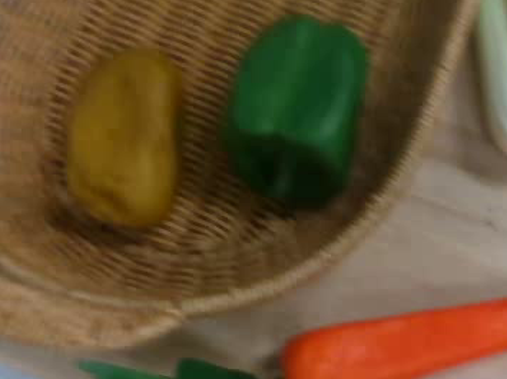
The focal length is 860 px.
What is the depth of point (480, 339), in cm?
42.8
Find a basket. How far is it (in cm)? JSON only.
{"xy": [50, 309], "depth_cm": 35.3}
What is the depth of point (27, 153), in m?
0.475
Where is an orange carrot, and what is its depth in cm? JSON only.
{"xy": [446, 343], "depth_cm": 42.6}
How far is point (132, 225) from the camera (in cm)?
44.0
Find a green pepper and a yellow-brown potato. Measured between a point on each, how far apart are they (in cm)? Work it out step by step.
Green pepper: at (298, 107), depth: about 41.1 cm
Yellow-brown potato: at (123, 136), depth: about 42.6 cm
Gap in the image plane: about 8.7 cm
Depth gap = 42.6 - 41.1 = 1.5 cm
Total distance = sqrt(gap in the image plane^2 + depth gap^2) = sqrt(8.7^2 + 1.5^2) = 8.8 cm
